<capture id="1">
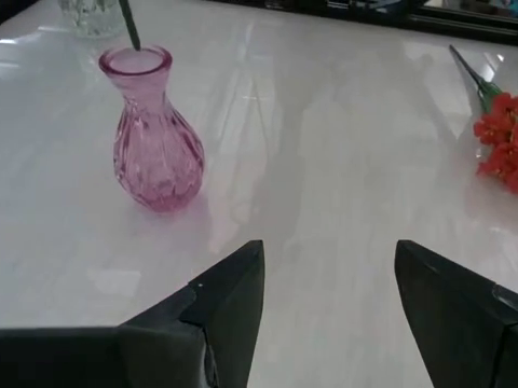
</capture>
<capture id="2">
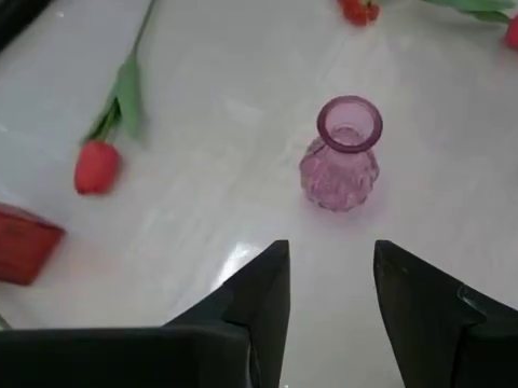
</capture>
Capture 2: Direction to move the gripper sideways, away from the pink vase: left.
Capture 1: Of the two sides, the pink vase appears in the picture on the left.
